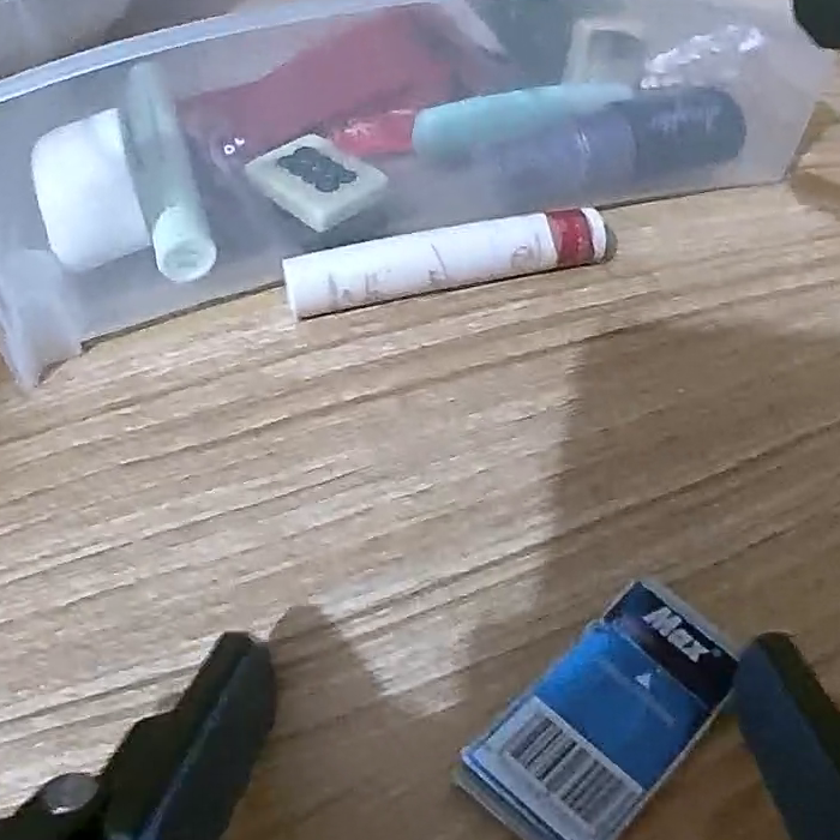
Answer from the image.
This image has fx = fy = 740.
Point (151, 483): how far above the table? 0.0 centimetres
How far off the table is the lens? 12.5 centimetres
